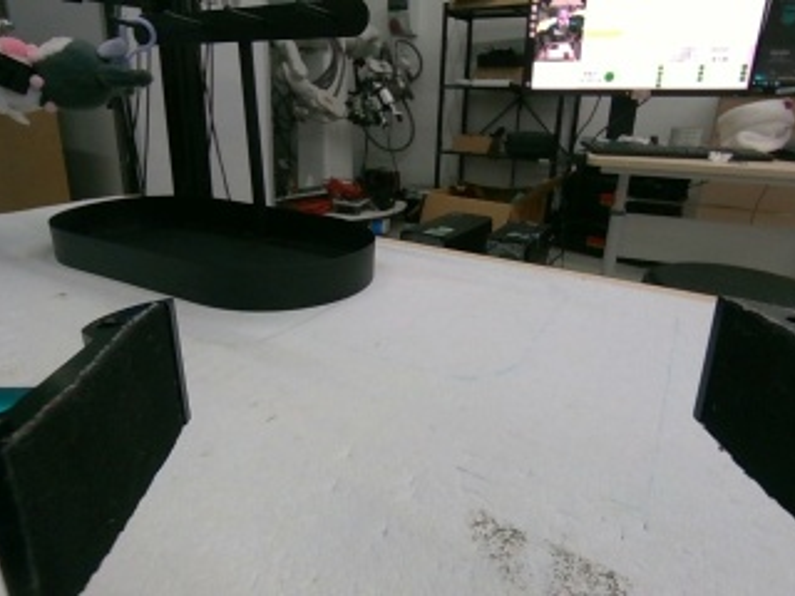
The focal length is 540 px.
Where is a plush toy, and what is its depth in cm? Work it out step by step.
Location: (85, 75)
Edges: (60, 38), (60, 108)
Size in the image = 108 - 38 = 70 px
Real size ≈ 5.6 cm
Depth = focal length * real size / size in the image = 540 * 5.6 / 70 = 43.2 cm
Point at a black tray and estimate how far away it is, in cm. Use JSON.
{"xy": [227, 247], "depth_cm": 48.4}
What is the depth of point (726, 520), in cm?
18.4
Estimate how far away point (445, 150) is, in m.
3.20
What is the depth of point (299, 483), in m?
0.20
